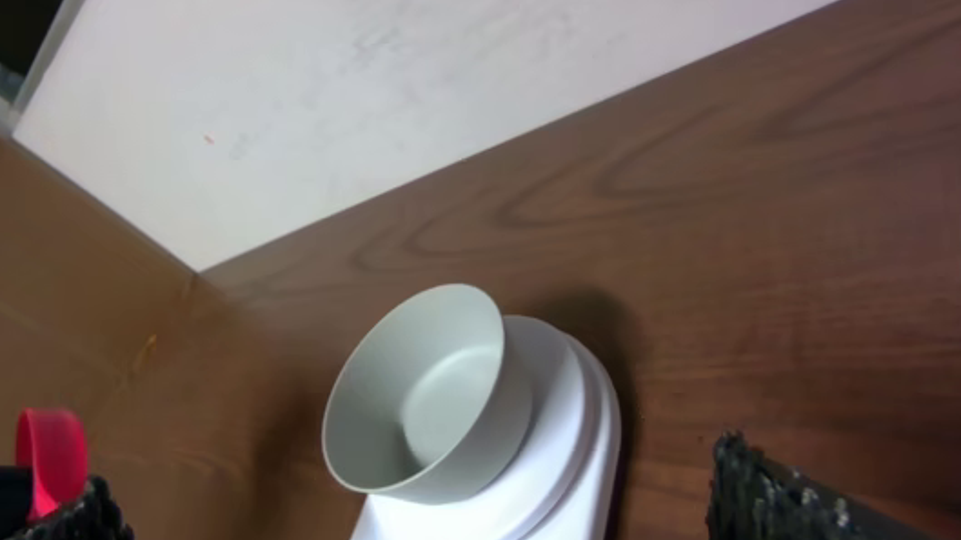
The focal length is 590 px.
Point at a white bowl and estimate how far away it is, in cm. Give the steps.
Position in the image: (429, 406)
Edges: (412, 501), (450, 286)
Apparent size = √((450 - 412)² + (501 - 286)²) = 218 px
Real size ≈ 11.5 cm
Depth = focal length · real size / apparent size = 590 · 11.5 / 218 = 31.1 cm
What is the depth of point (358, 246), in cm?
65.1
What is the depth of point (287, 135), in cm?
66.9
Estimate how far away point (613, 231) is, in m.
0.390
